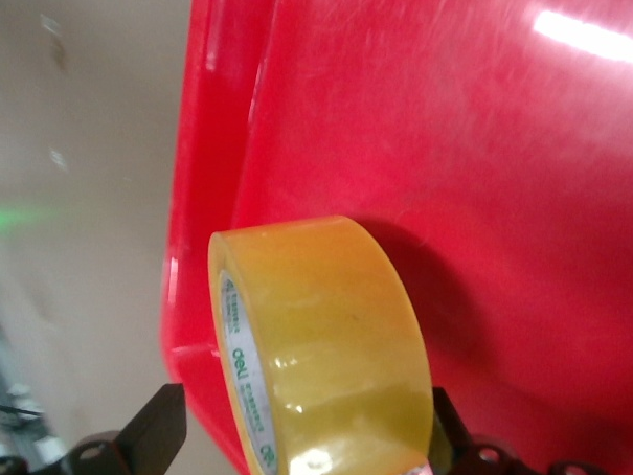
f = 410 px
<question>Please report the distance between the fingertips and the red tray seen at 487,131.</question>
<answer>roughly 12.2 cm</answer>
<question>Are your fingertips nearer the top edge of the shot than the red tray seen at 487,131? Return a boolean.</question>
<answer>false</answer>
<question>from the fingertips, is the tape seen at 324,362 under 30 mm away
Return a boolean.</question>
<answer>false</answer>
